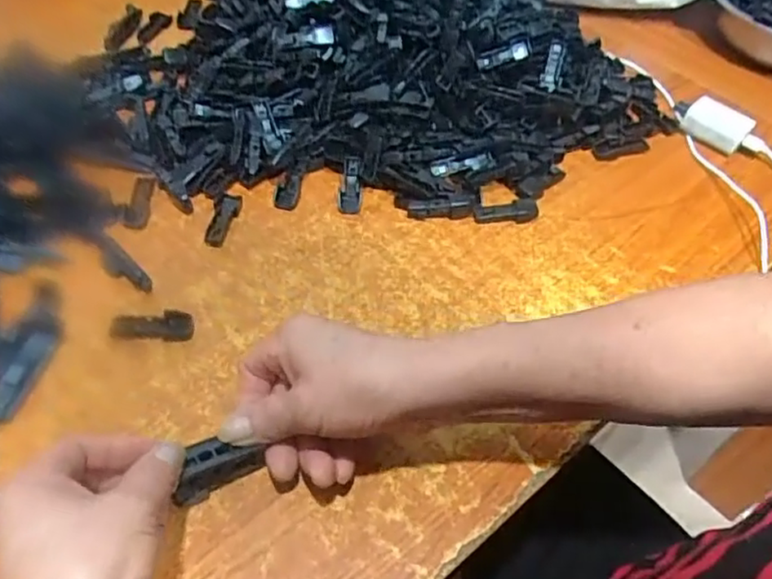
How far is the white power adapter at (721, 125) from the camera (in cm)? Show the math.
Edges: (677, 105), (744, 140)
Actual span ≈ 6.8 cm
Span in the image = √((744 − 677)² + (140 − 105)²) = 76 px
Focal length ≈ 650 px
Distance = focal length × actual span / span in the image = 650 × 6.8 / 76 = 58.2 cm
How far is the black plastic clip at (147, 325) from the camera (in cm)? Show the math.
Edges: (110, 325), (195, 325)
Actual span ≈ 5.5 cm
Span in the image = 195 − 110 = 85 px
Distance = focal length × actual span / span in the image = 650 × 5.5 / 85 = 42.1 cm
